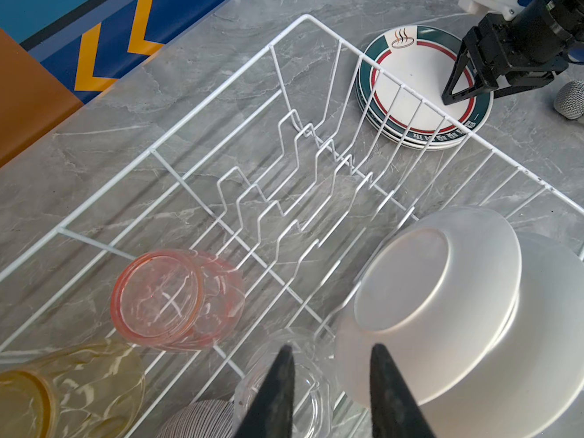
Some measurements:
[INFO] L/R offset from the gripper to the upturned striped bowl at [191, 428] (centimeters): 11.1 to the left
[INFO] fingers-to-upturned striped bowl at [191, 428] vertical offset, gripper frame (centimeters): 17.3 down
[INFO] the upturned striped bowl at [191, 428] ahead of fingertips along the gripper's pointing direction (centimeters): 7.2
